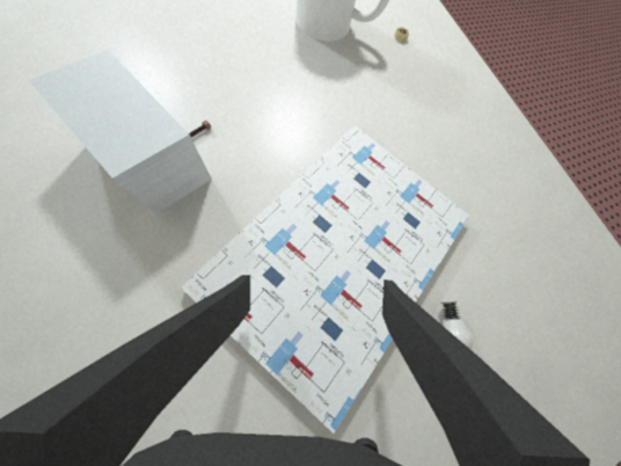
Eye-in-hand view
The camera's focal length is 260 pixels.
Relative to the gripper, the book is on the right.
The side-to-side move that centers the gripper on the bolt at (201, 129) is 0.112 meters to the left.
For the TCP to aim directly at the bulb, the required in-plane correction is 0.107 meters to the right and 0.036 meters down.
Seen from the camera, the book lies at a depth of 0.210 meters.
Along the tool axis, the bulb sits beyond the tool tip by 0.034 meters.
